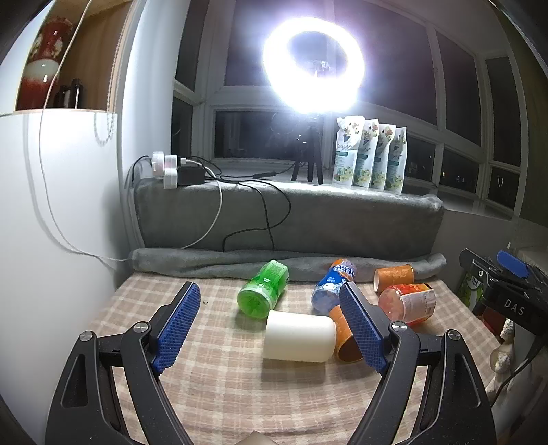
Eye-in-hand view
* **depth to pixel (377,325):** 7 centimeters.
* **measured distance pixel (140,79) to pixel (417,201):** 84 centimeters.
* **pixel (417,201) z-depth:** 46 centimeters.
* **pixel (160,177) to pixel (229,352) straight line:** 40 centimeters.
* **pixel (377,325) to pixel (424,316) straight line:** 34 centimeters.
* **range to pixel (140,79):** 40 centimeters.
* **pixel (160,177) depth value:** 44 centimeters.
* **distance camera to pixel (424,316):** 28 centimeters.
